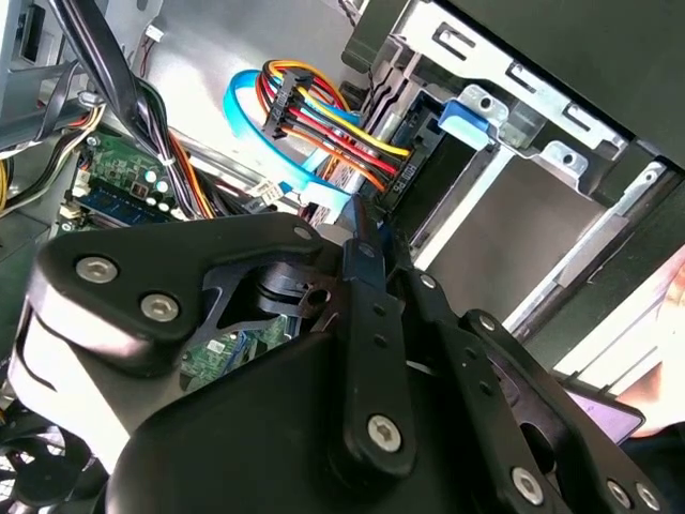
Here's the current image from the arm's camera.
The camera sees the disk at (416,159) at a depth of 14.6 cm.
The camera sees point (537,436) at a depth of 9.7 cm.
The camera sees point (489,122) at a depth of 13.9 cm.
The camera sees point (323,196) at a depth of 16.5 cm.
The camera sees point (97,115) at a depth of 26.2 cm.
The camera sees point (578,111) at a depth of 12.6 cm.
